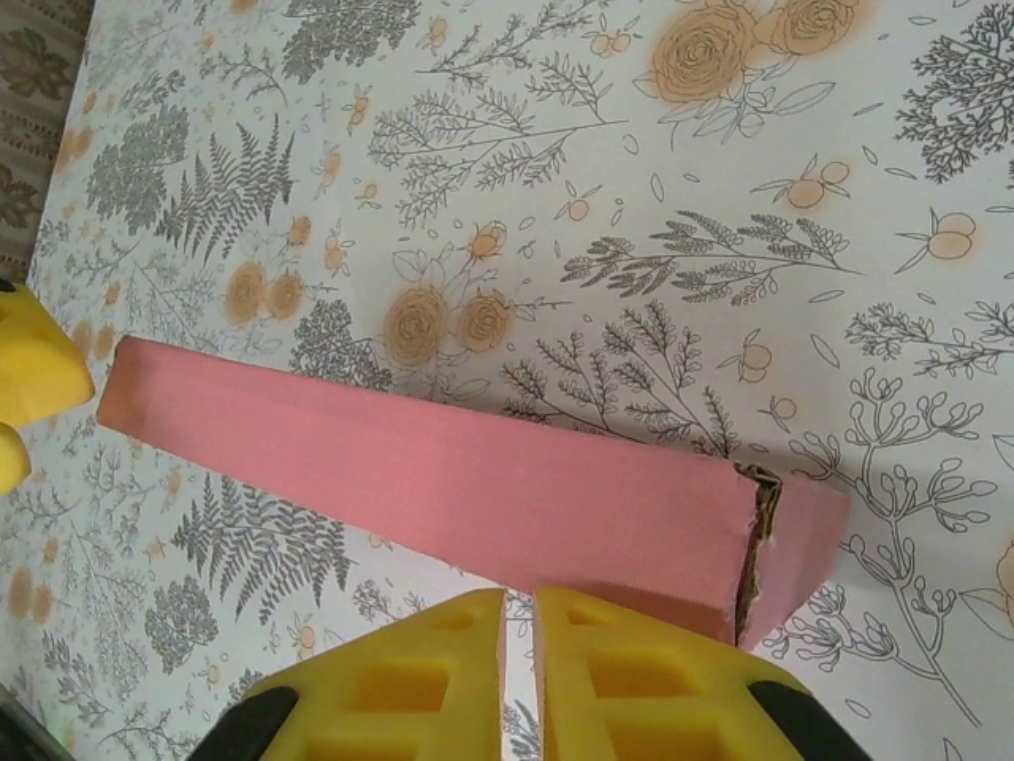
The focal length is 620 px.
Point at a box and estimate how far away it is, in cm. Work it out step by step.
Pixel: (444, 478)
Edges: (448, 562), (486, 414)
Span in pixels = √((486 - 448)² + (562 - 414)²) = 153 px
True span ≈ 2.8 cm
Distance from the camera = focal length · true span / span in pixels = 620 · 2.8 / 153 = 11.3 cm
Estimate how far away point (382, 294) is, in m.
0.321
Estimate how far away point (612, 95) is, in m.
0.266
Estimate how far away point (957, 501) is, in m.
0.179
